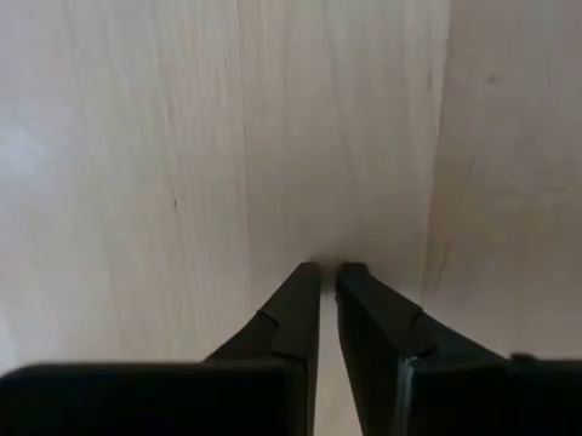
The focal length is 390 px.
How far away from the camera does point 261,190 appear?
0.332 feet

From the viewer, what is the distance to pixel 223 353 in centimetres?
6.0

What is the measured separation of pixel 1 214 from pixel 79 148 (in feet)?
0.13

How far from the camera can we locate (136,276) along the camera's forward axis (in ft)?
0.39

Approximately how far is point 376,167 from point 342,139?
0.034 ft

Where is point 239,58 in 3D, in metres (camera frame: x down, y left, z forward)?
(-0.037, 0.012, 0.092)

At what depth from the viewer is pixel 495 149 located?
87 mm

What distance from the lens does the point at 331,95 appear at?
0.295 ft

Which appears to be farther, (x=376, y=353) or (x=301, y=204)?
(x=301, y=204)

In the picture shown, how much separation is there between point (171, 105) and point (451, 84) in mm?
66

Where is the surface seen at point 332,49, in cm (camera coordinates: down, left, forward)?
(-3.8, -0.9, 8.7)

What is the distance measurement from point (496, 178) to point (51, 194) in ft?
0.40

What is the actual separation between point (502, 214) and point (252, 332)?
0.210 ft

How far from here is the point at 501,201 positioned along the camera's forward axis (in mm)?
90

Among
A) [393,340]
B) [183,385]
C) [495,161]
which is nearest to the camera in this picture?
[183,385]

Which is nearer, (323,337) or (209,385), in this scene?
(209,385)

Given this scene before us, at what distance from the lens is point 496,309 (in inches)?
3.88

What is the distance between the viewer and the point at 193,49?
0.305 feet

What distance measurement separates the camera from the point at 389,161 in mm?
92

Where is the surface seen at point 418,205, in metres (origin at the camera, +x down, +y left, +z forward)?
(-0.003, -0.031, 0.094)

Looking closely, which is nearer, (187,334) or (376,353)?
(376,353)

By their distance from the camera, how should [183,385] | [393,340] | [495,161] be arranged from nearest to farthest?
1. [183,385]
2. [393,340]
3. [495,161]
